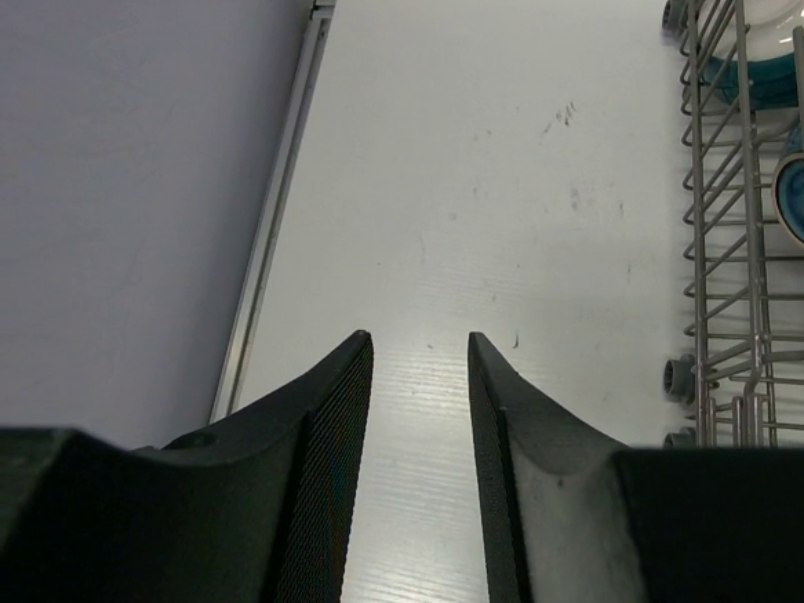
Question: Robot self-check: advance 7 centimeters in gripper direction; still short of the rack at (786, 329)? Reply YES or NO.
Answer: YES

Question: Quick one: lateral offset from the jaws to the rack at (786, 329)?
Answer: right: 25.9 centimeters

